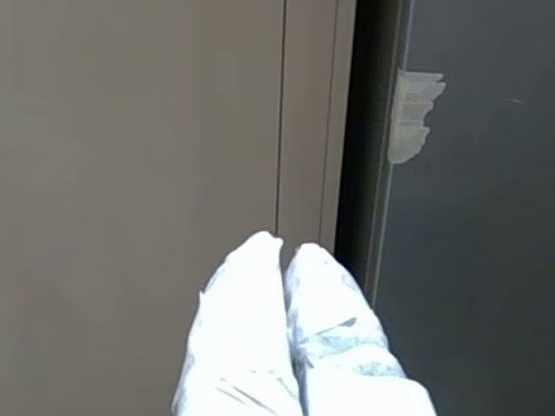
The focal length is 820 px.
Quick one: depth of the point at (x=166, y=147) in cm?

89.3

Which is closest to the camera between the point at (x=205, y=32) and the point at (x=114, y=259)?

point at (x=205, y=32)

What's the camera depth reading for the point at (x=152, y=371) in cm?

106.8

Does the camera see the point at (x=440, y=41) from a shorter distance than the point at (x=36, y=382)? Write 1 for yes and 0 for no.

1

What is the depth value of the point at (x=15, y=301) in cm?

98.5

